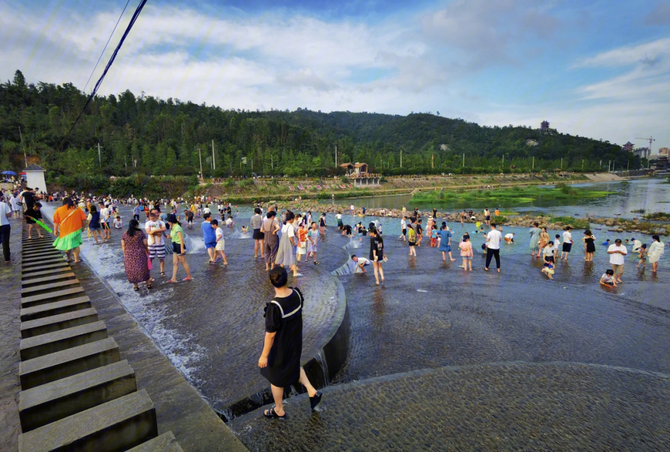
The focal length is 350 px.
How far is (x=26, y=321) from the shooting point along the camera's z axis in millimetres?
4570

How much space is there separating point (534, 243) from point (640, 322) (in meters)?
7.08

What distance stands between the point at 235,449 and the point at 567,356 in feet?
18.6

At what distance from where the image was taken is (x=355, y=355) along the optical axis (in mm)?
6098

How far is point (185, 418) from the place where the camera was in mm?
3223

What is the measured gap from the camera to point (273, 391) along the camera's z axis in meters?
3.56

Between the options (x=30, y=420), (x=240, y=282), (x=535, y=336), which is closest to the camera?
(x=30, y=420)

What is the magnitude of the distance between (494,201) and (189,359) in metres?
46.6

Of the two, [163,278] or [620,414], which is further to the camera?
[163,278]

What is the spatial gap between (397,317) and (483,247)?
816 centimetres

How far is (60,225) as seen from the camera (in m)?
8.17

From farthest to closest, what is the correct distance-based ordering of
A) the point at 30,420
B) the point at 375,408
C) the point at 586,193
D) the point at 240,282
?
the point at 586,193
the point at 240,282
the point at 375,408
the point at 30,420

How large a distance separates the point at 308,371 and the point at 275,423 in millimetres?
1078

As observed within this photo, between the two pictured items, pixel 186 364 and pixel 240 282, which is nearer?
pixel 186 364

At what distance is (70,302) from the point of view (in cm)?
508

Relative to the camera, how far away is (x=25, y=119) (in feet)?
242

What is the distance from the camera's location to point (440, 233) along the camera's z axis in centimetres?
1422

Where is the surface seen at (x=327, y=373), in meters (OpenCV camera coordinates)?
(-0.10, 2.17, 5.15)

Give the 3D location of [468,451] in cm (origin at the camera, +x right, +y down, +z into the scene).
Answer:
(128, 218, 337)

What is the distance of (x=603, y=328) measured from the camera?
7.03 metres

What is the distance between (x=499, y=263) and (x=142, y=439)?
11168mm

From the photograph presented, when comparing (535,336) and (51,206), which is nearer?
(535,336)

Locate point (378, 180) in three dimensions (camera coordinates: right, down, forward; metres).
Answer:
(9.20, -9.79, 74.62)
